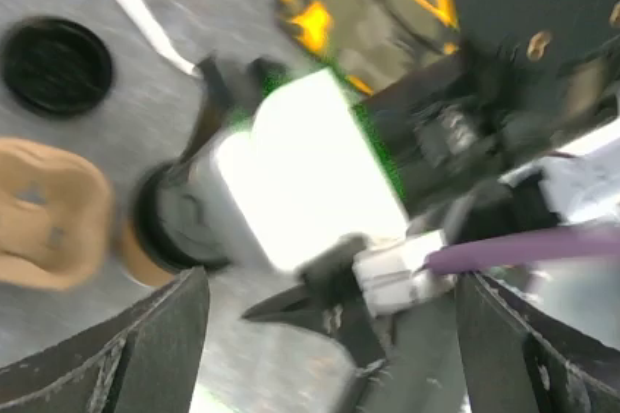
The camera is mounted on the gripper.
The gap from the gripper tips to the black lid @ x=54, y=63 is around 42.8 cm.
